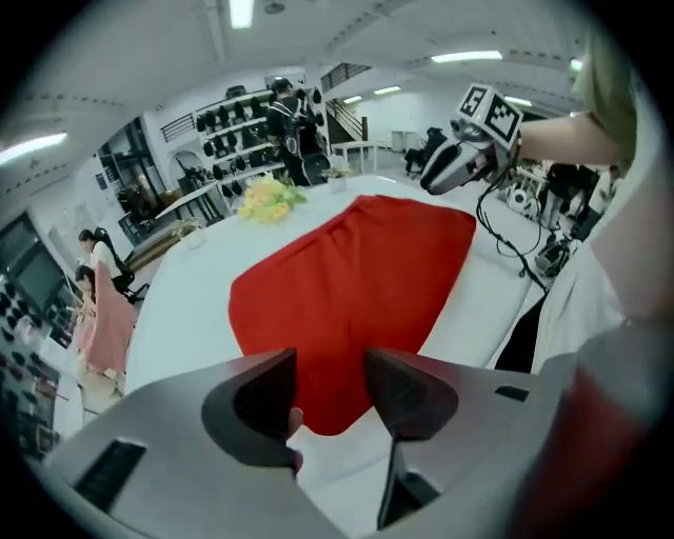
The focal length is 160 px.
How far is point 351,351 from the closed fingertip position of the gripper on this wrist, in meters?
0.04

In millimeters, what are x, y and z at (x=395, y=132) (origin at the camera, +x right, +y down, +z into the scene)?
(2091, -4676, 4172)

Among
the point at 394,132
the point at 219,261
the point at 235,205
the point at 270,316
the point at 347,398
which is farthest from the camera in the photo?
the point at 394,132

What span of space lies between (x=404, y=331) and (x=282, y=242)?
261mm

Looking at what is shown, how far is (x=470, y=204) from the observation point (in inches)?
79.90

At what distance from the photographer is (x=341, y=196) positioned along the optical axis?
0.44 metres

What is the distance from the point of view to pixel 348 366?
130 mm

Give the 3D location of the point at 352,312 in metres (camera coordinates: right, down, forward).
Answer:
(0.020, 0.045, 0.164)

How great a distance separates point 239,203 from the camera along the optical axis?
8.373 feet

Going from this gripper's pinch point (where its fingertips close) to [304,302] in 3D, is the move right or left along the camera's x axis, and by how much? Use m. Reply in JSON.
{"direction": "left", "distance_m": 0.041}

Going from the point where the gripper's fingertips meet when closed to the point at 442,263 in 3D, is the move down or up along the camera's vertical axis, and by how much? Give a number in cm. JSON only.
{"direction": "up", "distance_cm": 6.2}

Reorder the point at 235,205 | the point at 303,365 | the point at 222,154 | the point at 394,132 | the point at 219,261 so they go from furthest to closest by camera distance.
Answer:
the point at 394,132 → the point at 235,205 → the point at 222,154 → the point at 219,261 → the point at 303,365

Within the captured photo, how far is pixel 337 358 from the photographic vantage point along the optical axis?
135mm

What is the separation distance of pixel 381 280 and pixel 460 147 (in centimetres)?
25.8

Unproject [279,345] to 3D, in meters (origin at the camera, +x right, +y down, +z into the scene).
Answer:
(-0.056, 0.079, 0.151)

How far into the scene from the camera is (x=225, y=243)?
334 millimetres

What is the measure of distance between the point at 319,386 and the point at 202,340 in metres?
0.17

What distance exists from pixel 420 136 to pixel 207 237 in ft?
19.41

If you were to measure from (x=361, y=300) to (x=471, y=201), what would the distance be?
326.3 cm

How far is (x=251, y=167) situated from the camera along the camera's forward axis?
2.22 metres

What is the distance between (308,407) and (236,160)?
3.04m

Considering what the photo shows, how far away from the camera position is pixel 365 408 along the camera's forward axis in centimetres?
10.6

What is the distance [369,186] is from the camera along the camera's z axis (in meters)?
0.48

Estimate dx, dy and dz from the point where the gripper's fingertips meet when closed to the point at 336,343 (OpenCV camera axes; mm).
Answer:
(-5, 18, 34)

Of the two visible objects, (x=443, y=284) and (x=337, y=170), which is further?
(x=337, y=170)

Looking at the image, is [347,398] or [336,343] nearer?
[347,398]
